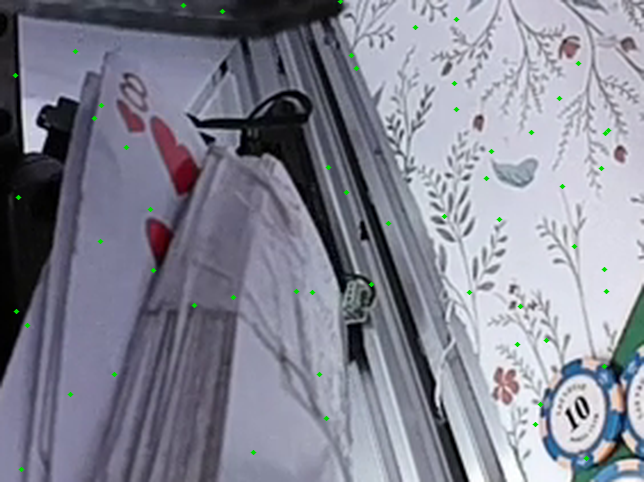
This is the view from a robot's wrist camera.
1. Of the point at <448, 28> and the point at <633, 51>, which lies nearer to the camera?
the point at <633, 51>
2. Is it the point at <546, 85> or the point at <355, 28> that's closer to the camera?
the point at <546, 85>
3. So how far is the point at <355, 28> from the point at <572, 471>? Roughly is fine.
305 millimeters
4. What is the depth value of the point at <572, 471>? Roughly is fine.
260 millimeters
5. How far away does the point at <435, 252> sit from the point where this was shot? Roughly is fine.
355 millimeters
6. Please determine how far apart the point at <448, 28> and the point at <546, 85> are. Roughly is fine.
85 millimeters
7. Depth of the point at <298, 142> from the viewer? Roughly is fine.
470 millimeters
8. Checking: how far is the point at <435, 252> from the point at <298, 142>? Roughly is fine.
148 millimeters
